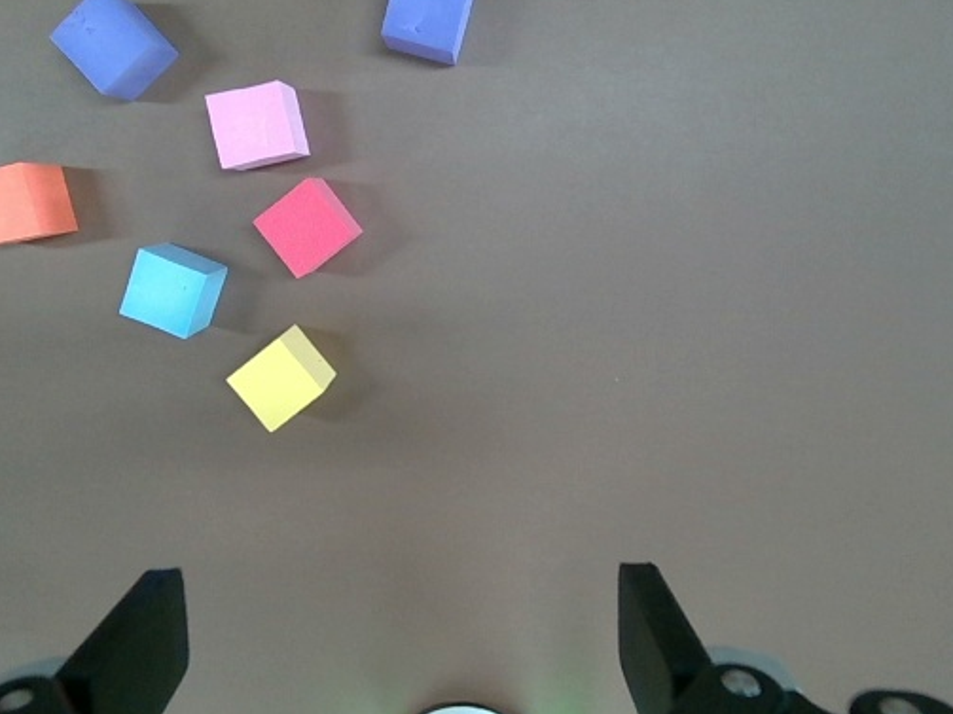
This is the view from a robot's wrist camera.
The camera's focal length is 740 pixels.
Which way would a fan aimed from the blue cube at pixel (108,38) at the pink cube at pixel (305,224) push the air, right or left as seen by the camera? right
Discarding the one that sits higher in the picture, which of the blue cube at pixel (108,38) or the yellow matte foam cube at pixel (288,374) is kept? the yellow matte foam cube
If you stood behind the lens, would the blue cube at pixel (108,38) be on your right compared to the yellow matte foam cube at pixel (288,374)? no
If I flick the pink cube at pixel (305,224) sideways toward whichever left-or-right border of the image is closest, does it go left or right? left
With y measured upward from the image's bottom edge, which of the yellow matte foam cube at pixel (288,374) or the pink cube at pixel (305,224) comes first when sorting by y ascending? the yellow matte foam cube
